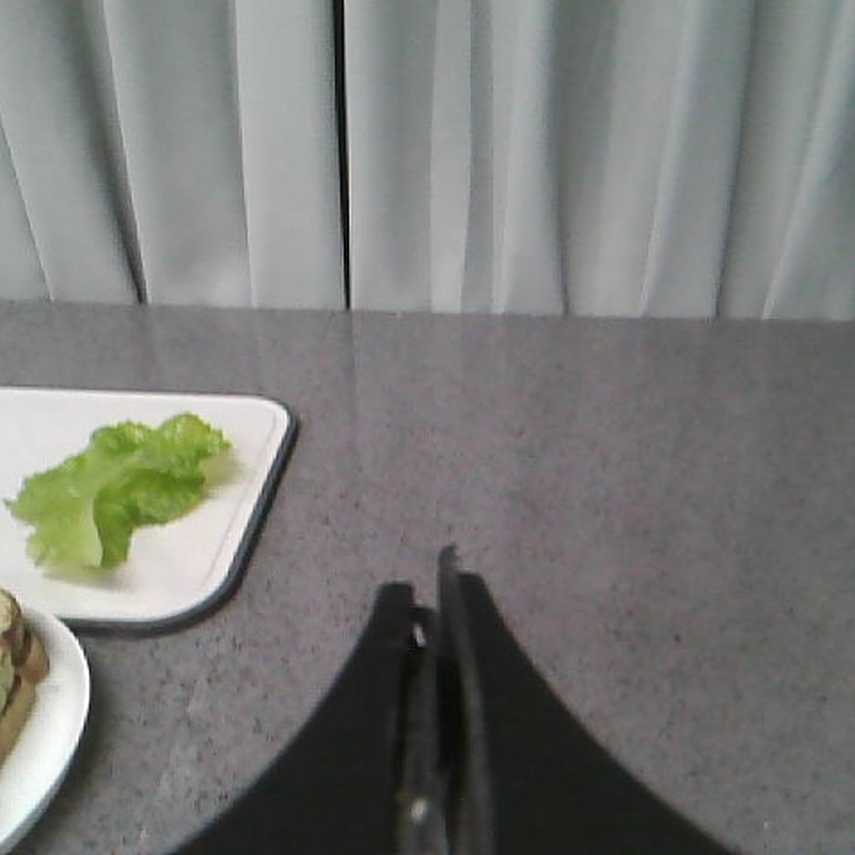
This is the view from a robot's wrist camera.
Should a centred tool travel towards or away from the right side of the frame to grab the plate at pixel <32, 773>?
1) towards
2) away from
2)
Suppose the arm on whichever side of the frame is closer handles the plate at pixel <32, 773>. Is that the right-side arm?
1) yes
2) no
2)
